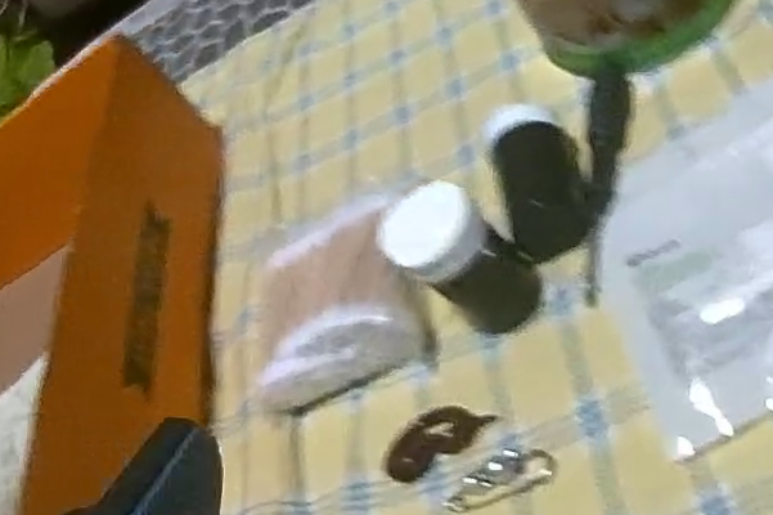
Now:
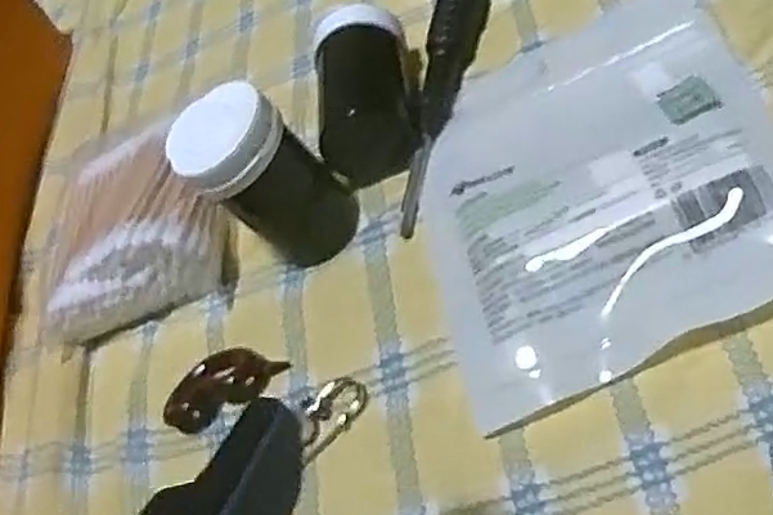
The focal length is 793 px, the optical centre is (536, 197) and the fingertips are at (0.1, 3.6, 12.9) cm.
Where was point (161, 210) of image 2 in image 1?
[364, 292]
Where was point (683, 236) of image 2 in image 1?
out of view
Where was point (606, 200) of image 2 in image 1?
[761, 264]
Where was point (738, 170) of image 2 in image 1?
out of view
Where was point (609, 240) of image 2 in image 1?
[766, 296]
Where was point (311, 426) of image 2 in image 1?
[520, 466]
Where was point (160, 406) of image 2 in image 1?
[378, 460]
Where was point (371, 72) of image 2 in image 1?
[547, 166]
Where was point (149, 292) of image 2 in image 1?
[358, 364]
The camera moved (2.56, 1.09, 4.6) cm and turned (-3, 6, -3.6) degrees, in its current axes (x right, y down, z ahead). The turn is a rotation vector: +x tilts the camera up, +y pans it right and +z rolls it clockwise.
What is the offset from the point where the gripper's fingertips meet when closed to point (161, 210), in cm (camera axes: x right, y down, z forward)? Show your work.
In image 1: (364, 292)
Lens distortion: too large to triangulate
Depth by eye ≈ 23.2 cm
Right of the camera ≈ -11.9 cm
Down from the camera ≈ 0.4 cm
Offset = (right, down, depth) - fingertips = (-11.9, 0.4, 23.2) - (0.1, 3.6, 12.9) = (-12.0, -3.2, 10.3) cm
Between the fingers? no
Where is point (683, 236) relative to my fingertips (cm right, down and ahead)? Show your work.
In image 1: out of view, so can't triangulate
Depth by eye ≈ 19.1 cm
Right of the camera = (x - centre x) * depth / focal length = (683 - 536) * 19.1 / 793 = 3.5 cm
Down from the camera = (y - centre y) * depth / focal length = (236 - 197) * 19.1 / 793 = 0.9 cm
Offset = (right, down, depth) - fingertips = (3.5, 0.9, 19.1) - (0.1, 3.6, 12.9) = (3.4, -2.7, 6.2) cm
Between the fingers? no
